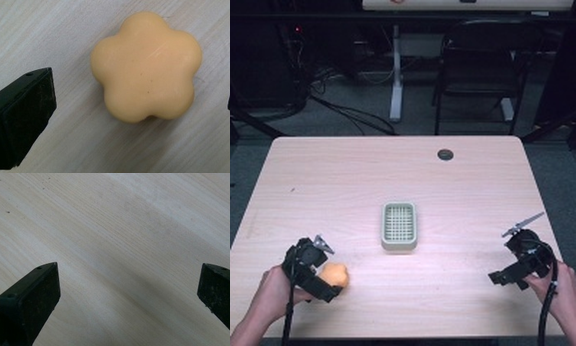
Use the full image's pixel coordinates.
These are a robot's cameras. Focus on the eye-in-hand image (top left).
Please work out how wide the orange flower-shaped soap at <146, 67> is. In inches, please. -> about 2.4 inches
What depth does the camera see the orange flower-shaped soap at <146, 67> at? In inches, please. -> about 3.7 inches
